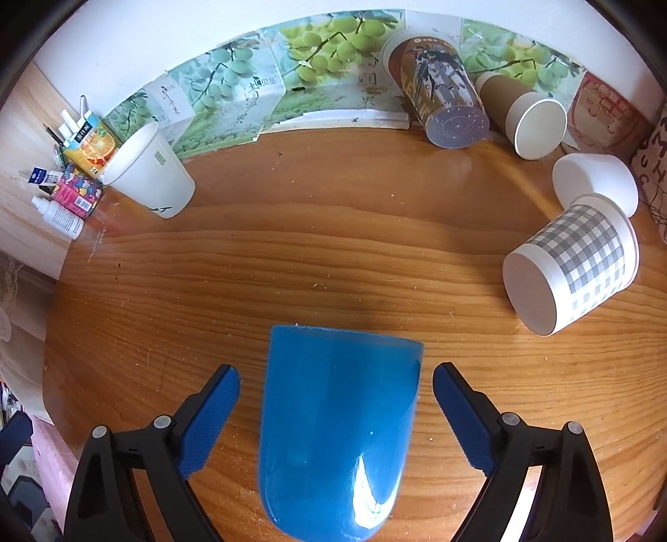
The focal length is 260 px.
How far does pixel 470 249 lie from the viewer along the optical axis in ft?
0.511

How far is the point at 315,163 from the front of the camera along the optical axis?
200mm

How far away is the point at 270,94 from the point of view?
25.4 centimetres

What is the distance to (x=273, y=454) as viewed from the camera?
87 millimetres

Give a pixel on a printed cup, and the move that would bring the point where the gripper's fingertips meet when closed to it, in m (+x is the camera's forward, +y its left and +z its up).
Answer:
(438, 98), offset (0.010, -0.074, 0.181)

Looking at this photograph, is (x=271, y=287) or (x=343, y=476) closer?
(x=343, y=476)

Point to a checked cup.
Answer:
[571, 275]

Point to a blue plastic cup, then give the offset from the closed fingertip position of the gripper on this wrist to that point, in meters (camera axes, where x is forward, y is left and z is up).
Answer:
(338,421), offset (-0.044, 0.001, -0.010)

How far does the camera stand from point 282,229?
0.604ft

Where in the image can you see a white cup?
[596,179]

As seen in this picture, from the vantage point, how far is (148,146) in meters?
0.140

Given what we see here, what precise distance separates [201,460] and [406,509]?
0.126 m

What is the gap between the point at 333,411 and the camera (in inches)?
3.42

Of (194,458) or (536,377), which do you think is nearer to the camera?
(194,458)

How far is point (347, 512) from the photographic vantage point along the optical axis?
0.074 metres

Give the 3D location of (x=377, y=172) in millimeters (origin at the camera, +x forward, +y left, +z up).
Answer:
(186, -32, 95)

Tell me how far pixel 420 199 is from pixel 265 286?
12.8 cm

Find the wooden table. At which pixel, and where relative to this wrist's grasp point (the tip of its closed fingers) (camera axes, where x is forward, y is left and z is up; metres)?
[292,259], offset (0.046, 0.032, 0.060)

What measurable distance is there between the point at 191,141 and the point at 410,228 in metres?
0.304

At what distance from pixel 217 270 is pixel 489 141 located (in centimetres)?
26.9

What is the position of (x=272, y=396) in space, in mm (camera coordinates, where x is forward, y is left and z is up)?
(96, 26, -41)

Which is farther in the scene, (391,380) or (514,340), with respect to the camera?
(514,340)

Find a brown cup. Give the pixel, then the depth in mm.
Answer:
(523, 115), 125 mm
